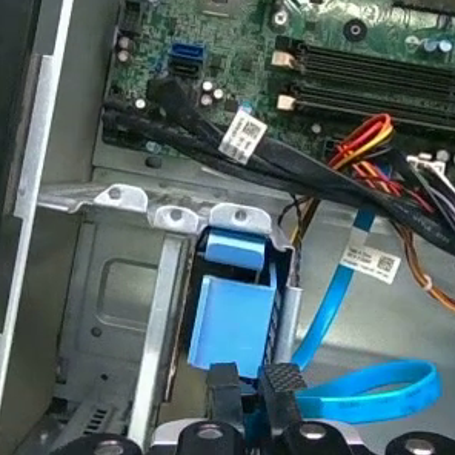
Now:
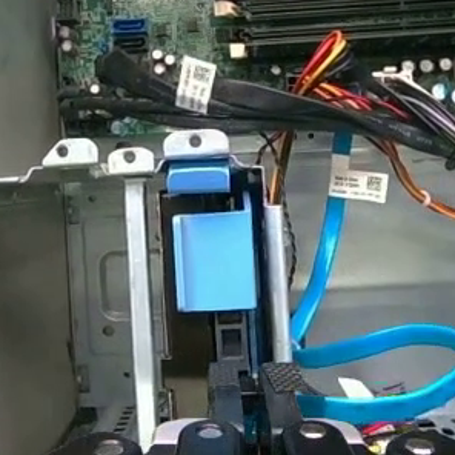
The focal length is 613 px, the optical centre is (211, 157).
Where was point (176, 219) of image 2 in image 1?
[206, 279]
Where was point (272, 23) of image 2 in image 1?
[324, 82]
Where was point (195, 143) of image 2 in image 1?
[240, 218]
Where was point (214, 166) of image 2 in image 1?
[252, 242]
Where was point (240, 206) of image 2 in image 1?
[266, 280]
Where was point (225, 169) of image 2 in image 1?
[261, 249]
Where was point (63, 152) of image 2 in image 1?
[115, 196]
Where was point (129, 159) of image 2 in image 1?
[175, 217]
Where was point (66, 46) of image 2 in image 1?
[122, 56]
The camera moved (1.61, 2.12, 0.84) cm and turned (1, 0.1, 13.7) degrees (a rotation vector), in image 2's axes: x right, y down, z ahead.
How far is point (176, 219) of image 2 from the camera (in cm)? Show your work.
Match in image 1: (206, 279)
Lens distortion: small
Corrected for the turn = (206, 279) rotated by (-1, -0.1, -13.7) degrees = (235, 288)
Parallax in y = 288 - 219 = 69 px
Pixels from centre = 288 - 157 = 131 px
Depth = (focal length * move down - pixels from centre * move ahead) / parallax = (613 * 2.12 - 131 * 0.84) / 69 = (1299.56 - 110.04) / 69 = 1189.52 / 69 = 17.2 cm
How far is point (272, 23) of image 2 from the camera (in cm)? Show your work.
Match in image 1: (324, 82)
Lens distortion: small
Corrected for the turn = (324, 82) rotated by (-1, -0.1, -13.7) degrees = (303, 68)
Parallax in y = 68 - 23 = 45 px
Pixels from centre = 68 - 157 = -89 px
Depth = (focal length * move down - pixels from centre * move ahead) / parallax = (613 * 2.12 - (-89) * 0.84) / 45 = (1299.56 - (-74.76)) / 45 = 1374.32 / 45 = 30.5 cm
